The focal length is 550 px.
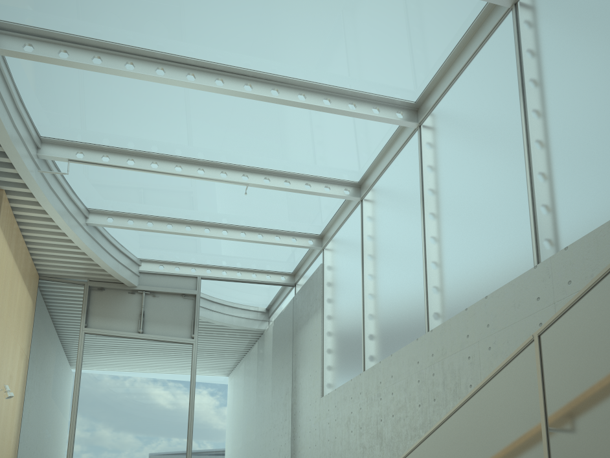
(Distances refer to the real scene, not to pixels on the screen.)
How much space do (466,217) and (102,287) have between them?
7094 mm

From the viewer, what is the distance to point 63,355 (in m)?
9.41

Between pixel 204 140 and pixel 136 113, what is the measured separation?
0.88 m

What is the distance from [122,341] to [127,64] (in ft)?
16.9

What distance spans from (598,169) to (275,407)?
748cm

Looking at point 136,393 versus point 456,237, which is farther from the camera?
point 136,393

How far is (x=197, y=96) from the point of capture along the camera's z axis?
687 centimetres

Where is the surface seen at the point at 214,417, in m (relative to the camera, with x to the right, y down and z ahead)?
(-1.68, 3.35, 9.65)

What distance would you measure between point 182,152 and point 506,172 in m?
4.27

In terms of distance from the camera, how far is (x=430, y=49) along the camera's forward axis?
6434 mm

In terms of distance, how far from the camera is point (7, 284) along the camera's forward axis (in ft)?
25.1

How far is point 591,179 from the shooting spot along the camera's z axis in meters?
4.15

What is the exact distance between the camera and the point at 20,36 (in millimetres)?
5973

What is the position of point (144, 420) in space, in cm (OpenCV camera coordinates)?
(-287, 327, 926)

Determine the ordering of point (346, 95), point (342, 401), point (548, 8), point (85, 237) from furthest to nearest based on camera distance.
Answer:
point (85, 237), point (342, 401), point (346, 95), point (548, 8)

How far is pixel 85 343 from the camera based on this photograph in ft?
31.6

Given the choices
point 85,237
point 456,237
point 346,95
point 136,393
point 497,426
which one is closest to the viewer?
point 497,426

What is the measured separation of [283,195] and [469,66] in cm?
340

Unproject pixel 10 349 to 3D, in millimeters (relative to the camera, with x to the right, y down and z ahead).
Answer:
(-4271, 1677, 7824)

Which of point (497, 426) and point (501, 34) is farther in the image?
point (501, 34)

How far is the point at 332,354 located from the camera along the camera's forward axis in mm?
8603

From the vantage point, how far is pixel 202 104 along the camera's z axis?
6992 mm

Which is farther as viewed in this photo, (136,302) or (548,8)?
(136,302)
